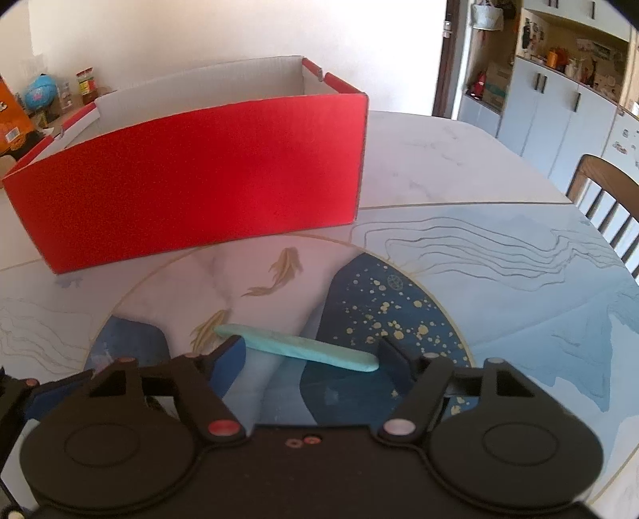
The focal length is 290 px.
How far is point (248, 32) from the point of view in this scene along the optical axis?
74.3cm

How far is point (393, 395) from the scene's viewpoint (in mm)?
144

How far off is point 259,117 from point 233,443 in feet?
0.524

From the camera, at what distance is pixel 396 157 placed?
1.071 ft

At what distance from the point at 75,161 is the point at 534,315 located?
334 mm

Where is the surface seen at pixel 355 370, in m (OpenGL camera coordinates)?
(0.023, -0.053, -0.154)

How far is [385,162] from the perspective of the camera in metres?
0.315

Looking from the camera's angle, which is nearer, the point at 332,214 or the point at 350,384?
the point at 350,384

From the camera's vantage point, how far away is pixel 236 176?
0.591 ft

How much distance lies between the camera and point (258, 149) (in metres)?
0.169

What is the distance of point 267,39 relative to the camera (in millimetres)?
778

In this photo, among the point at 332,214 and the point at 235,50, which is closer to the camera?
the point at 332,214

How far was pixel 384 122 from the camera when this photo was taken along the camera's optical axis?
16.16 inches

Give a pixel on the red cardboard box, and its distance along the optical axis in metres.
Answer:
(200,184), 0.177 metres

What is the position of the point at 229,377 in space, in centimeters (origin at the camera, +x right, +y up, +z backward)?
(-3.2, -4.1, -10.7)

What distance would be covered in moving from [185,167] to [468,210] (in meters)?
0.249

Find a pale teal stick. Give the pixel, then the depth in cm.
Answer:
(304, 347), 15.0 cm

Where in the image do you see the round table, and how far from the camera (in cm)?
[499, 256], 21.6 cm

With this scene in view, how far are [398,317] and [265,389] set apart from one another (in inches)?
3.53

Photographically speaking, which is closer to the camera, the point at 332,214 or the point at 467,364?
the point at 467,364

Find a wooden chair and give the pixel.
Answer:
(607, 188)
